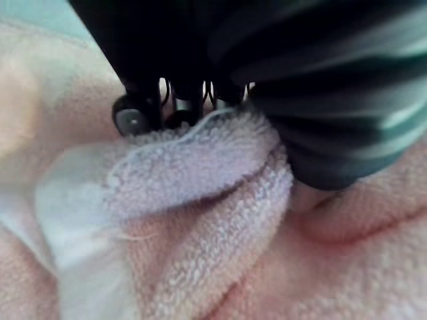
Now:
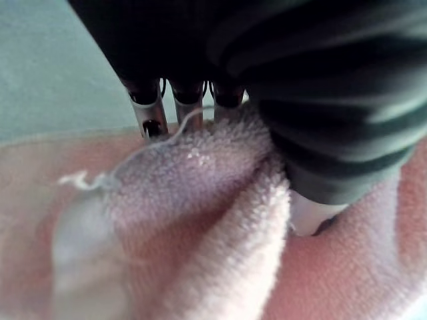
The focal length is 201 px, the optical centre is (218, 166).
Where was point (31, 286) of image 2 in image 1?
out of view
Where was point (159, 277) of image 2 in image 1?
moved
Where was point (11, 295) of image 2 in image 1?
out of view
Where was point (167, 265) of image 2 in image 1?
moved
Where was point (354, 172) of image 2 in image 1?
on the gripper
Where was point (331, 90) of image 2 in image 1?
on the gripper
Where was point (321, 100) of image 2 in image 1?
on the gripper
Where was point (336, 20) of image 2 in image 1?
on the gripper
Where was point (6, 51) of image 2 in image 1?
out of view
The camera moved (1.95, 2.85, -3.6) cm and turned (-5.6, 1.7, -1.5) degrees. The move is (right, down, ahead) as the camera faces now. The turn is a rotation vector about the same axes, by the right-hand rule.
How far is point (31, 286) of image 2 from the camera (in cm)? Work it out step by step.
In image 1: out of view, so can't triangulate
Depth ≈ 12.6 cm
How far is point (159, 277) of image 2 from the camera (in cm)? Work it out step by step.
In image 1: it moved, so can't triangulate
Depth ≈ 10.1 cm
